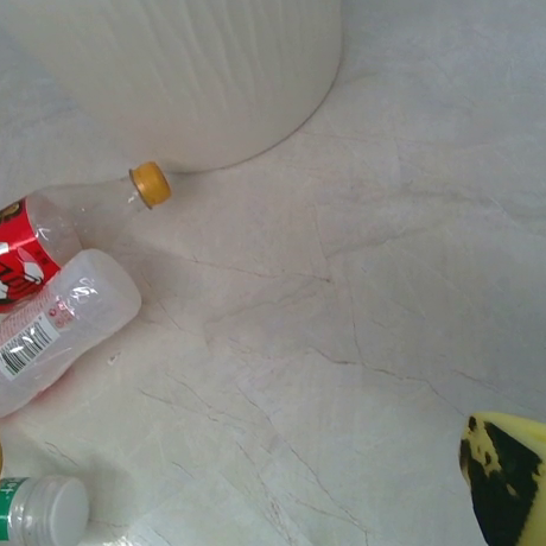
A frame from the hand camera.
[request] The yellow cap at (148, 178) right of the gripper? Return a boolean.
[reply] False
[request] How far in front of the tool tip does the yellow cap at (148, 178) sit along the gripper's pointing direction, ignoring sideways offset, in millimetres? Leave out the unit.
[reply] 254
